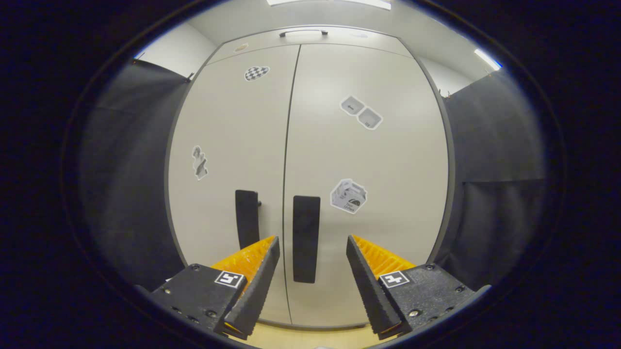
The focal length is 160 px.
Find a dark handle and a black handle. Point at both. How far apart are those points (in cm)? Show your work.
Dark handle: pixel (246, 198), depth ≈ 18.1 cm
Black handle: pixel (307, 204), depth ≈ 18.6 cm
Offset across the image ≈ 7.6 cm
Depth offset = 18.6 - 18.1 = 0.5 cm
Total distance = sqrt(offset across the image^2 + depth offset^2) = sqrt(7.6^2 + 0.5^2) = 7.6 cm
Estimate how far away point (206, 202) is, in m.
0.214
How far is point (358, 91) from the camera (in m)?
0.199
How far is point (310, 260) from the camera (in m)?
0.184
